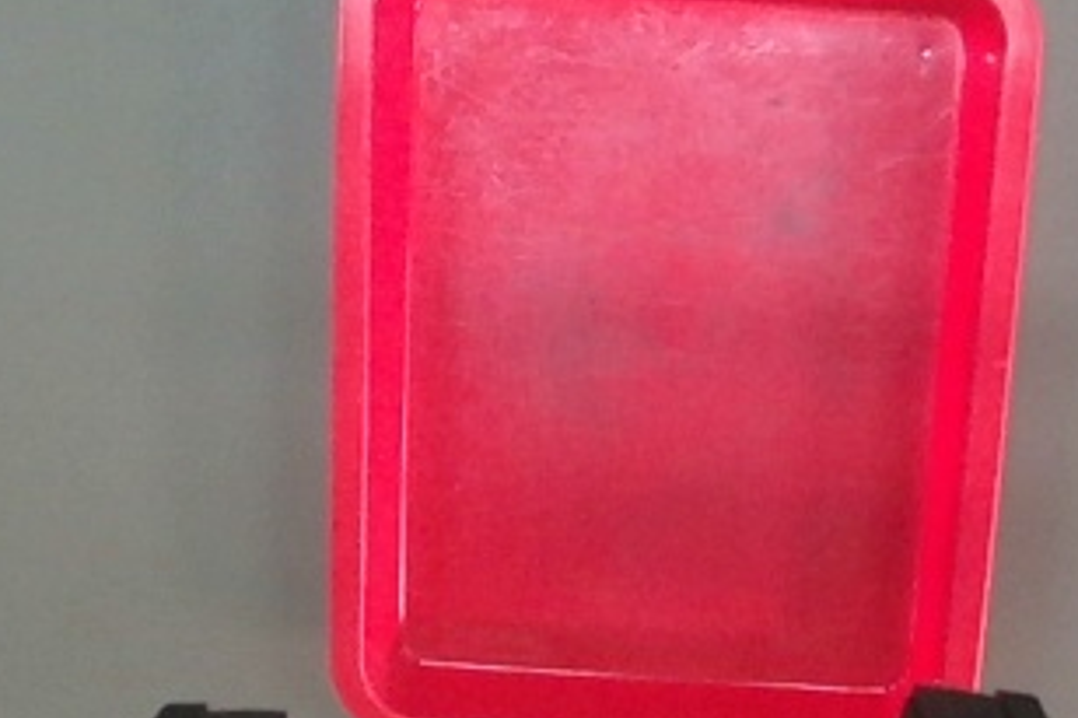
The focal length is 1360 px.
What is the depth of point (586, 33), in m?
0.540
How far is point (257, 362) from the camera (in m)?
0.566
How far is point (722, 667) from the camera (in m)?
0.583
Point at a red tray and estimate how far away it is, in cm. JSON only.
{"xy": [684, 194], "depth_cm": 55.0}
